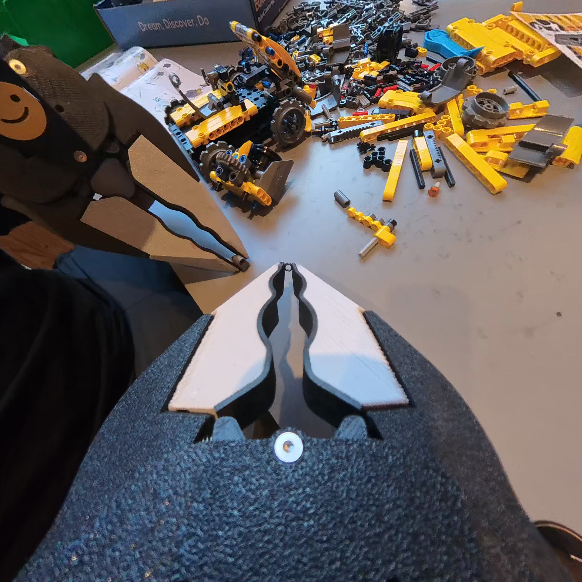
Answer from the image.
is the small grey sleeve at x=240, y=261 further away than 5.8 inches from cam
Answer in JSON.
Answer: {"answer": true}
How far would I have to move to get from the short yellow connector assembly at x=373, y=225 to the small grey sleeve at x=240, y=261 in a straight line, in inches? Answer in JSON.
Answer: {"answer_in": 4.3}
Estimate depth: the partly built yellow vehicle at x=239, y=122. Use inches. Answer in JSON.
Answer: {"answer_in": 9.5}
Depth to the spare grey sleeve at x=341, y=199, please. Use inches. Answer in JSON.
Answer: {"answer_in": 8.2}
